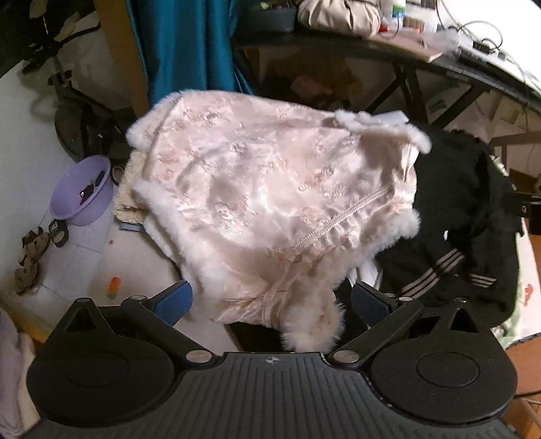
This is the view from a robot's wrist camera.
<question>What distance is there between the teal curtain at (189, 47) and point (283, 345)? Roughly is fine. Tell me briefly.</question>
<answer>Around 57 cm, point to point.</answer>
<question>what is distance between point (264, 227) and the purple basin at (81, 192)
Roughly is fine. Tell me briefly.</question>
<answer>About 146 cm, straight-line.</answer>
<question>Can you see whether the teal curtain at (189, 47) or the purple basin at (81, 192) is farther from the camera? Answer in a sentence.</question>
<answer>I think the purple basin.</answer>
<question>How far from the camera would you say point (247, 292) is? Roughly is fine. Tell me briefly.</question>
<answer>Estimated at 31 cm.</answer>
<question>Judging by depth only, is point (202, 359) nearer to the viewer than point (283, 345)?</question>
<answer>Yes</answer>
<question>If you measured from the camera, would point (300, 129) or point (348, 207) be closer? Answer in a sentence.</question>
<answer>That's point (348, 207).</answer>
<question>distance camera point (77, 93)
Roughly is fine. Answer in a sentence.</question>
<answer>Its depth is about 90 cm.</answer>
